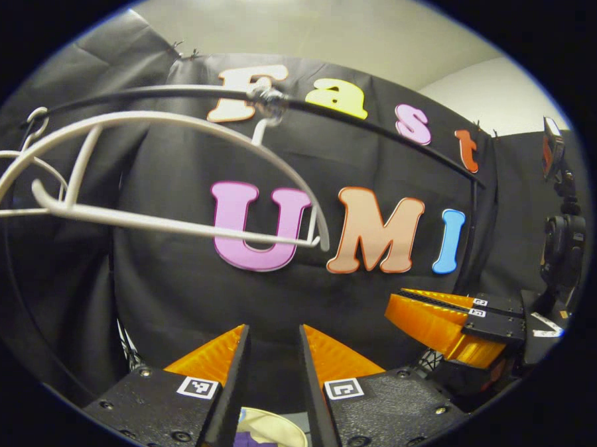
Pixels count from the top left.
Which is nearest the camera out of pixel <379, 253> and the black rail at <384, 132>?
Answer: The black rail at <384, 132>
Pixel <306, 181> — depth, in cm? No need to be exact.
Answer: 60 centimetres
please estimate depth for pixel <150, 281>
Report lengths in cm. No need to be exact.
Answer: 53 centimetres
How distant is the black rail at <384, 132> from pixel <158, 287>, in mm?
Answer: 723 millimetres
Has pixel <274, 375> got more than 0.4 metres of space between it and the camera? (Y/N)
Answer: Y
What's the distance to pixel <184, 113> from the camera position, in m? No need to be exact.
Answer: 0.57 metres
